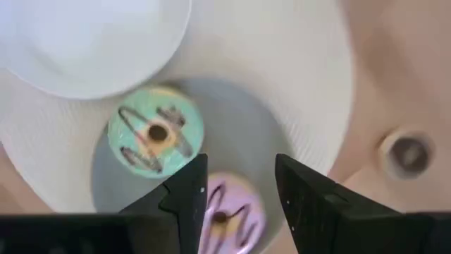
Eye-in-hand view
**Question:** What's the sideways direction that gets the gripper in line with the green donut at column 155, row 133?
**Answer:** left

**Question:** Would a 0.05 meters forward shift leave the gripper's fingertips beyond the green donut at column 155, row 133?
**Answer:** no

**Question:** When the green donut at column 155, row 133 is moved to the pink donut at column 229, row 212, does it go right or left in the photo?
**Answer:** right

**Question:** I need the image direction: is the green donut at column 155, row 133 up or down from the pink donut at column 229, row 212 in this shot?
**Answer:** up

**Question:** Does forward motion of 0.04 meters put the gripper's fingertips on the near side of the point level with the pink donut at column 229, row 212?
**Answer:** yes

